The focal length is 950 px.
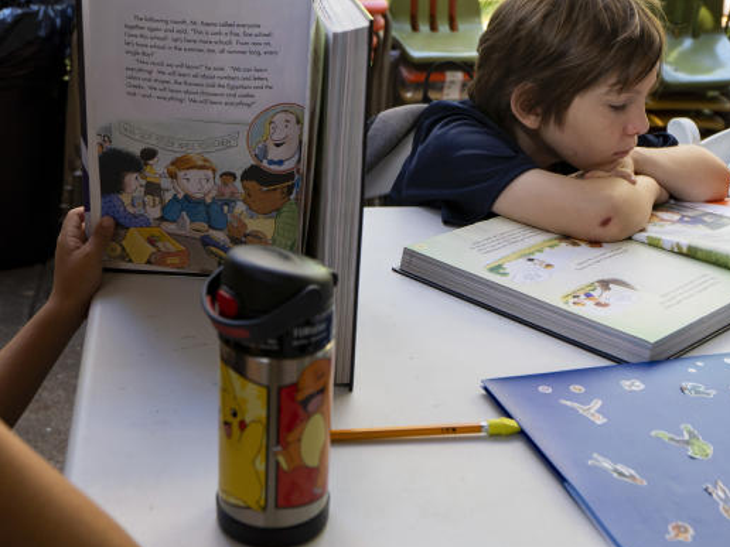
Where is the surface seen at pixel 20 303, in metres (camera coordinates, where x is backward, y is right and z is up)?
(-2.87, -1.02, -0.09)

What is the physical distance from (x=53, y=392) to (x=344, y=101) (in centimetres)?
185

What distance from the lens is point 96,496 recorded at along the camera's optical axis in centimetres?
74

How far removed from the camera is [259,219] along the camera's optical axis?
3.42ft

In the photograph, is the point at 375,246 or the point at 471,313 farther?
the point at 375,246

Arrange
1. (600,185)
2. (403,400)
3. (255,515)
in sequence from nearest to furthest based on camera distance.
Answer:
(255,515), (403,400), (600,185)

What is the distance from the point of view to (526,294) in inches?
42.2

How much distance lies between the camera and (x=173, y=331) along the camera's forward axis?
1.01 meters

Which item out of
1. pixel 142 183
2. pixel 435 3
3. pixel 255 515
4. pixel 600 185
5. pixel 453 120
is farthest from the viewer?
pixel 435 3

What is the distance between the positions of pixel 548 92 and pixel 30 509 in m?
1.10

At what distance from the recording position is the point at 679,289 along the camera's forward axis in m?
1.11

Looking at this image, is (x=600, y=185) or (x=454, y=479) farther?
(x=600, y=185)

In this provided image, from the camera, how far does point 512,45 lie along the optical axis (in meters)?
1.51

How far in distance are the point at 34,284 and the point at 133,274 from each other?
201cm

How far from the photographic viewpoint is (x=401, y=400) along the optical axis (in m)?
0.90

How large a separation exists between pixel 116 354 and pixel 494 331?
398 mm

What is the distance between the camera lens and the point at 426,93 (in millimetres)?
4051

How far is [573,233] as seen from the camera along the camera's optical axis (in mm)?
1285

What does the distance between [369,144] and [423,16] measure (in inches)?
115

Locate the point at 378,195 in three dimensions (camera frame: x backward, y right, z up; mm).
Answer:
(-1694, 25, 139)

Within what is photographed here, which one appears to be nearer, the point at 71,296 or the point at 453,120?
the point at 71,296

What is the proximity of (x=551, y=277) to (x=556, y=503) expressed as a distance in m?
0.42

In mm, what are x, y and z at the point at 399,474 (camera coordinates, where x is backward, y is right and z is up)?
(-788, 29, -164)
